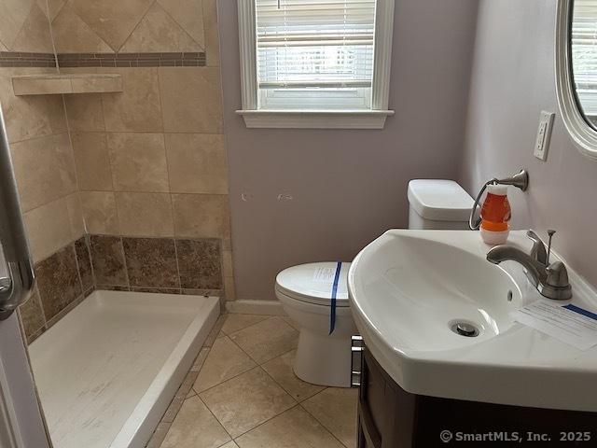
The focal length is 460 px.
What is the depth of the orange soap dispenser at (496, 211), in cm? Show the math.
Edges: (497, 184), (493, 245)
Actual span ≈ 16.2 cm
Apparent span = sqrt((497 - 493)^2 + (245 - 184)^2) = 61 px
Depth = focal length * actual span / apparent span = 460 * 16.2 / 61 = 122.2 cm
